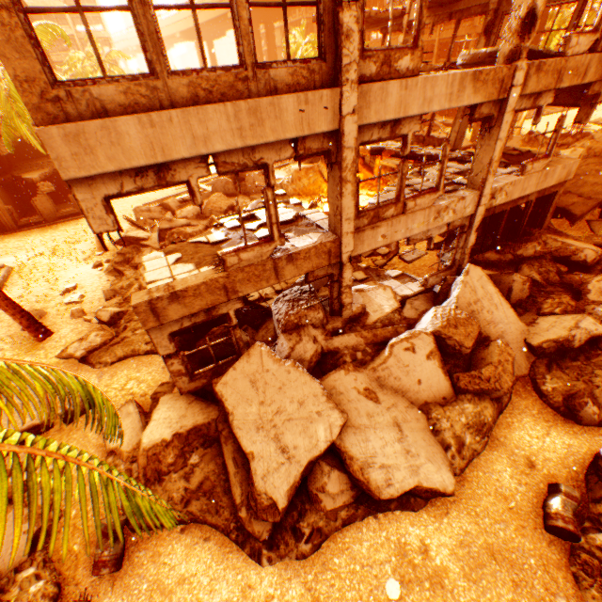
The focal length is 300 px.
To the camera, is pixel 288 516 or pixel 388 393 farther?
pixel 388 393

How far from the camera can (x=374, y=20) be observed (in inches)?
648

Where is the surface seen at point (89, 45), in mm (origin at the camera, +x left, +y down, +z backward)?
(28084, -33964, -40031)

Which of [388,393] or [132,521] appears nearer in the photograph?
[132,521]

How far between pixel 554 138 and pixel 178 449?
14.2 meters

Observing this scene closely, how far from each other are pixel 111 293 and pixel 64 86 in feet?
34.5

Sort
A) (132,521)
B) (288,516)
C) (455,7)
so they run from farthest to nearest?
(455,7)
(288,516)
(132,521)

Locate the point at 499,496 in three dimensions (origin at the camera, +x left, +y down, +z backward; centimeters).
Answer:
(-418, 412, -635)

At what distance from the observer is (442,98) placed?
22.1ft

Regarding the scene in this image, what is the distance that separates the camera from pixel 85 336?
10.5 metres

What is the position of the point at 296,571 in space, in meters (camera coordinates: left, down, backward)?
(0.08, 5.13, -5.71)

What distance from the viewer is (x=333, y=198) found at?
704cm

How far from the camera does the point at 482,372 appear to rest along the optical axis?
763cm

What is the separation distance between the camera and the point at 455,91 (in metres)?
6.81

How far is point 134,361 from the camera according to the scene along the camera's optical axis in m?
10.1

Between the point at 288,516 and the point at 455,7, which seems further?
the point at 455,7

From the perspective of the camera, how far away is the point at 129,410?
27.3 ft

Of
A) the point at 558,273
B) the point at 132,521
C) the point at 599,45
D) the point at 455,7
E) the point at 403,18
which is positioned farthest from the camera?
the point at 403,18

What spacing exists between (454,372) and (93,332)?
11.8m

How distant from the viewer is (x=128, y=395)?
29.6 feet

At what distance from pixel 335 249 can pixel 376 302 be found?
3.15 meters

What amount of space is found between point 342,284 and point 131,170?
5.37 meters

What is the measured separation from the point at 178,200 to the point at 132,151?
61.2ft
